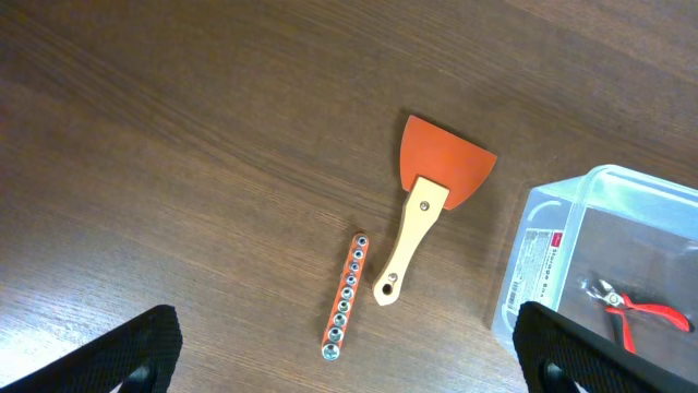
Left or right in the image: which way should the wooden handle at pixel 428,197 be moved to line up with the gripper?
left
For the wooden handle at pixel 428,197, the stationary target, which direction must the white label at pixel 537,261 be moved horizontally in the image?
left
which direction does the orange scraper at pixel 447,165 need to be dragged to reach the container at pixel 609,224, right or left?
right
